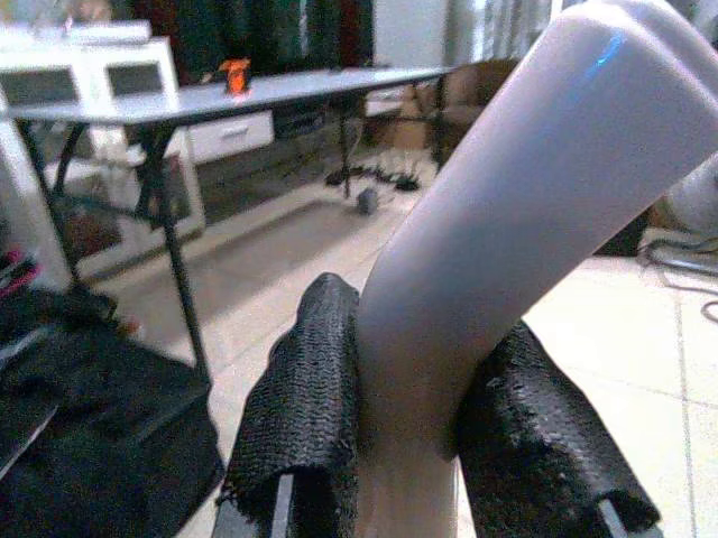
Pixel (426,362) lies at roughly 6.7 cm from the camera.
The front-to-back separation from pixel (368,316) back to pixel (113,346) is 85.8 cm.
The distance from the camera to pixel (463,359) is 6.6 cm.
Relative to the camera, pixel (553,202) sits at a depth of 5.8 cm.
